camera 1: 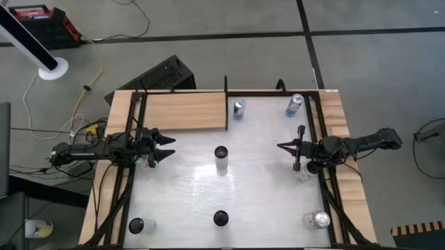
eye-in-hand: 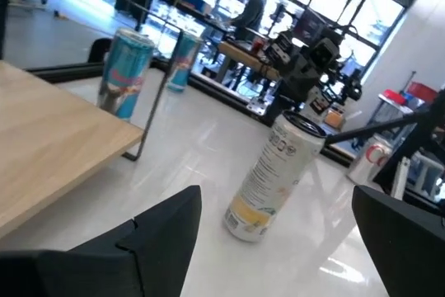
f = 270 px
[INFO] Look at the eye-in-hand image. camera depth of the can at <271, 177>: 28.4 cm.
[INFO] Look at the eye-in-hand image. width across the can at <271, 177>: 5.2 cm.
